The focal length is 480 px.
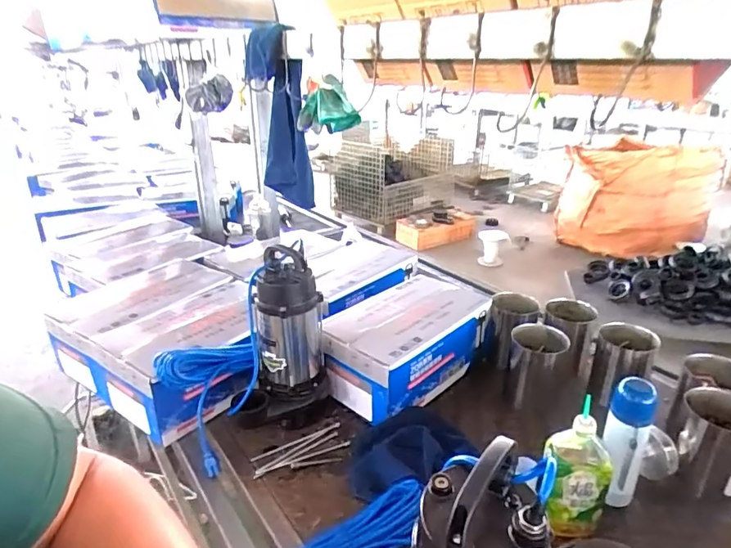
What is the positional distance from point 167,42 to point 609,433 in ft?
5.425

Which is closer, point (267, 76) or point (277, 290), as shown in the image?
point (277, 290)

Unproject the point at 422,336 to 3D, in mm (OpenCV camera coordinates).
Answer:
(123, 134, 1026)

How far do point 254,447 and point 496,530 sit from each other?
0.682m

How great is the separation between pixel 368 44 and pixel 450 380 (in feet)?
2.399

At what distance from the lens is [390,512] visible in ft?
2.558

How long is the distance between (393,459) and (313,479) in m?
0.157

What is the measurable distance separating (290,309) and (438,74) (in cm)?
48.5

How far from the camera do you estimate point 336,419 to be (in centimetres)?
105.0

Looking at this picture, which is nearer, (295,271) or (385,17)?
(385,17)

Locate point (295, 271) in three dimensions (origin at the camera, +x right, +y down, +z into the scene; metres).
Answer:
(-0.136, -0.004, 0.937)

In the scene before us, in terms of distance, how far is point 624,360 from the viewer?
104.4 cm

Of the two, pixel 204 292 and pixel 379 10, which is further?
pixel 204 292

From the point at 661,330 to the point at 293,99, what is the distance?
2.393m

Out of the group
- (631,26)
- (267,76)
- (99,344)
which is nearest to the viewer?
(631,26)

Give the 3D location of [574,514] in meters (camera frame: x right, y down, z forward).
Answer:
(0.335, 0.387, 0.768)

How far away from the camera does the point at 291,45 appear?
1.424 m

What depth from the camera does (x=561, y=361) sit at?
43.03 inches

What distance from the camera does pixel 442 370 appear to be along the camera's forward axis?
107.0 centimetres

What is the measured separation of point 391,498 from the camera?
804 mm

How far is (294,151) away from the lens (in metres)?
1.166

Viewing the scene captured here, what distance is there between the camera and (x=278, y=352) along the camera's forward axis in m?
0.947

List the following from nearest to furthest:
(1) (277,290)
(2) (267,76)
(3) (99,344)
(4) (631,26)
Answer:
(4) (631,26) < (1) (277,290) < (3) (99,344) < (2) (267,76)
